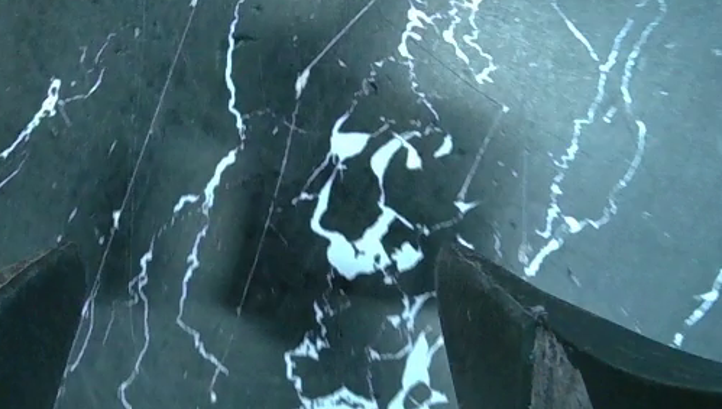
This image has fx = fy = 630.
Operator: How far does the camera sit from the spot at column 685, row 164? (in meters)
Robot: 0.163 meters
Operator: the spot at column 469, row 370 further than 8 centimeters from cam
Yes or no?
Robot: yes
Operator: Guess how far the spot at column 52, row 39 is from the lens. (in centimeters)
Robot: 15.3 centimeters
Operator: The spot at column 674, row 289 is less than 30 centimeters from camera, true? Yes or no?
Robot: yes
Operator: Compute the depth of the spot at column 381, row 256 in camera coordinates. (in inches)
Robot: 6.7 inches
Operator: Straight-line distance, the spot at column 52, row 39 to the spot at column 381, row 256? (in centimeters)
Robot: 10.3 centimeters
